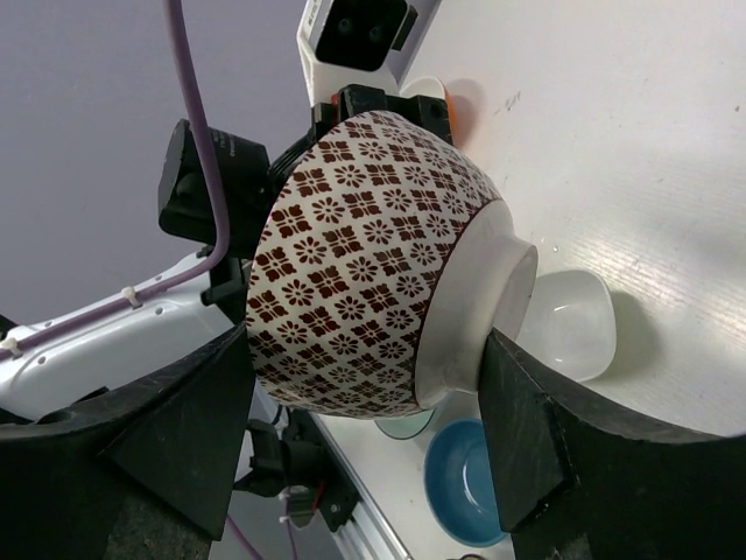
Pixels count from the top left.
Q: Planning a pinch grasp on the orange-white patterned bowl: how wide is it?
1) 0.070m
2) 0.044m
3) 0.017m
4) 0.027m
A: 1)
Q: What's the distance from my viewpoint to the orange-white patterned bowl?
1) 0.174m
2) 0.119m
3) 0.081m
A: 2)
